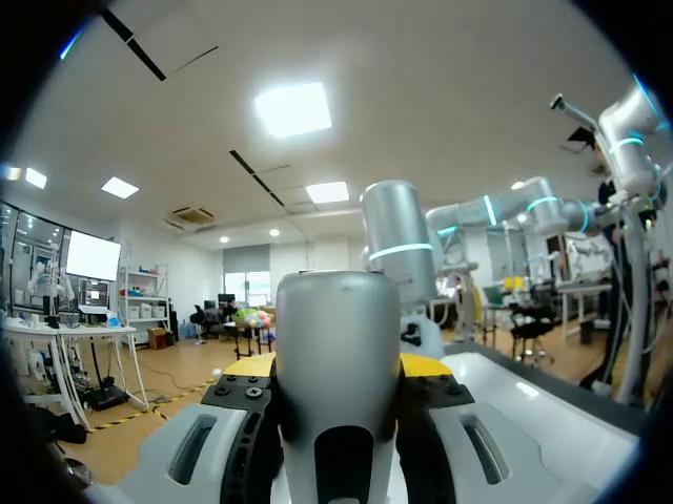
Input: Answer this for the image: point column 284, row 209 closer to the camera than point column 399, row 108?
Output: nope
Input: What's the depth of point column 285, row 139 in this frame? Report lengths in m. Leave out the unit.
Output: 2.08
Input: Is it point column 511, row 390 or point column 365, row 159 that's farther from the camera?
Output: point column 365, row 159
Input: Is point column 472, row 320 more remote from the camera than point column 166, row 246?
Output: nope
